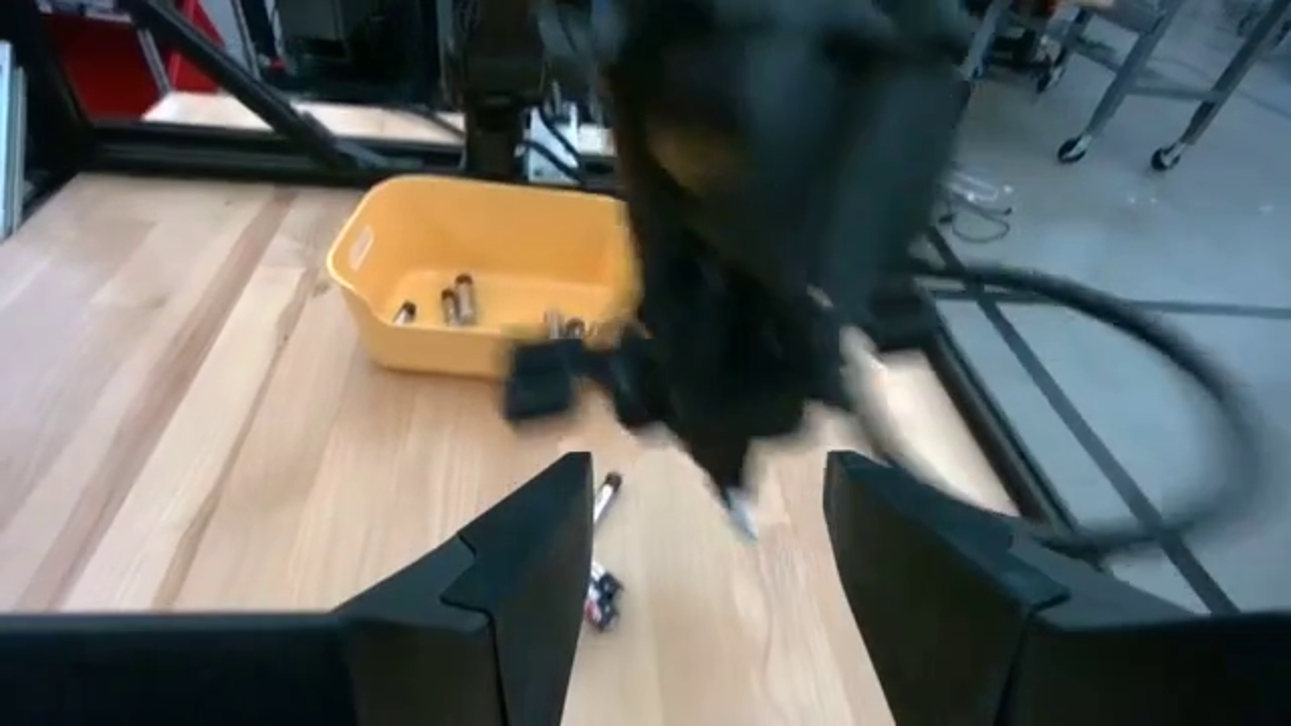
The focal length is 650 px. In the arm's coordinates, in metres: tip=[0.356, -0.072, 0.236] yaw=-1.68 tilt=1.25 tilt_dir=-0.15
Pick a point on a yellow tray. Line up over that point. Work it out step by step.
Yellow tray: pixel (535, 240)
Going straight down, the gripper lands: below the image
Gap right in the image: about -0.081 m
Gap up in the image: about 0.399 m
Image right, in the arm's axes = (cos(yaw), sin(yaw)) = (cos(-1.68), sin(-1.68)) = (-0.109, -0.994)
Image up, in the arm's axes = (-sin(yaw), cos(yaw)) = (0.994, -0.109)
Move = gap right * image right + gap up * image up = -0.081 * (-0.109, -0.994) + 0.399 * (0.994, -0.109) = (0.405, 0.037) m
Target = tip + move = (0.356, -0.072) + (0.405, 0.037) = (0.761, -0.035) m
Distance to move = sqrt(0.405^2 + 0.037^2) = 0.407 m
Lined up before the move (within 0.02 m)? 0.407 >= 0.02, so no
